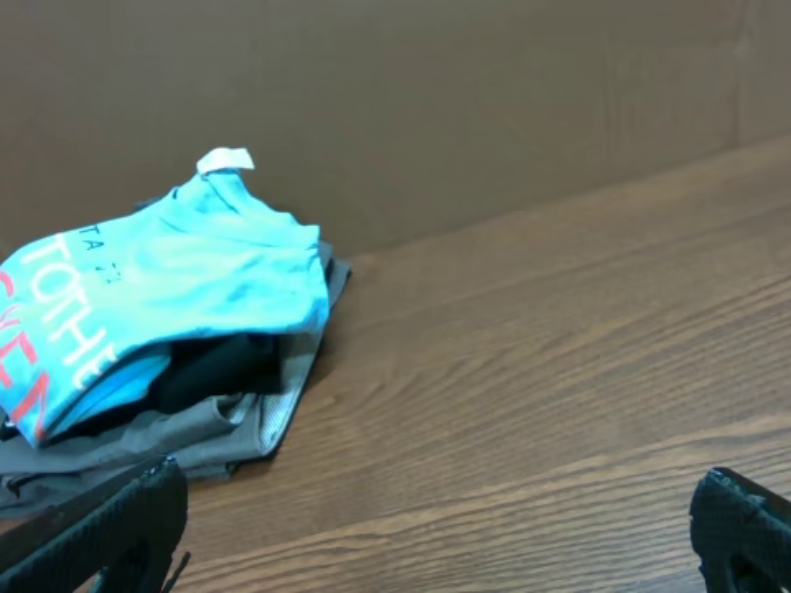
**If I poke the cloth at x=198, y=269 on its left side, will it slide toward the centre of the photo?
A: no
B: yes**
B

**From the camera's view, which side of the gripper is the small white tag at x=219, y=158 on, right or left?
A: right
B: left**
B

